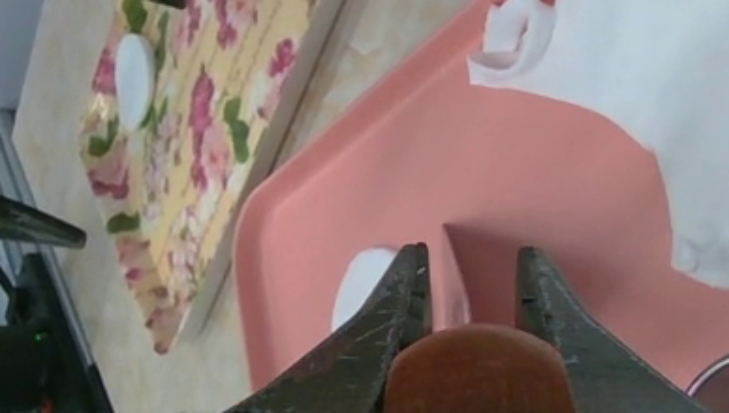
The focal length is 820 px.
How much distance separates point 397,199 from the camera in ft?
1.048

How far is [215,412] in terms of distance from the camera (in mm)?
446

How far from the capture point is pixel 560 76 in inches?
9.69

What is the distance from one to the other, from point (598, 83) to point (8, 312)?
1.964 ft

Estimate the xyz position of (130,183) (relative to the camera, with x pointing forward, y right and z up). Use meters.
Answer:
(0.543, -0.144, 0.016)

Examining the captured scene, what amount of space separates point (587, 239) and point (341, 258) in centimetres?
13.4

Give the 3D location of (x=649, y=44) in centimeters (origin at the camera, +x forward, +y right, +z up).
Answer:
(21.0, 7.7, 4.4)

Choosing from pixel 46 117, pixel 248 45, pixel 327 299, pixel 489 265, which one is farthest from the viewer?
pixel 46 117

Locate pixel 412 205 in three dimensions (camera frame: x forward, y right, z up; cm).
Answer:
(31.2, 1.9, 0.1)

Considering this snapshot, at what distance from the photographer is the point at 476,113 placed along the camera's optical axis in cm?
28.4

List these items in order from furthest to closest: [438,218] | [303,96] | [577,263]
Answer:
[303,96], [438,218], [577,263]

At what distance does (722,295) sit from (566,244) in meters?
0.056

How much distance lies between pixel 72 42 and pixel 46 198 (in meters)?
0.127

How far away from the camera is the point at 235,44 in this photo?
43.1cm

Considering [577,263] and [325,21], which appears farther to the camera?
[325,21]

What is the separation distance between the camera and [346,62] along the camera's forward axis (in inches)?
14.08

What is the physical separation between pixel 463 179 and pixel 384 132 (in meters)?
0.053

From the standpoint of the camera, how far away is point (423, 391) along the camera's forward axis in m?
0.087

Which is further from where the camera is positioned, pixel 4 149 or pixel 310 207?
pixel 4 149

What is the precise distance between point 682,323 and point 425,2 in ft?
0.532

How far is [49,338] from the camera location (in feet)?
2.069

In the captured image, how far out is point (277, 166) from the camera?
15.86 inches

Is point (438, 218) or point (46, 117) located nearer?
point (438, 218)
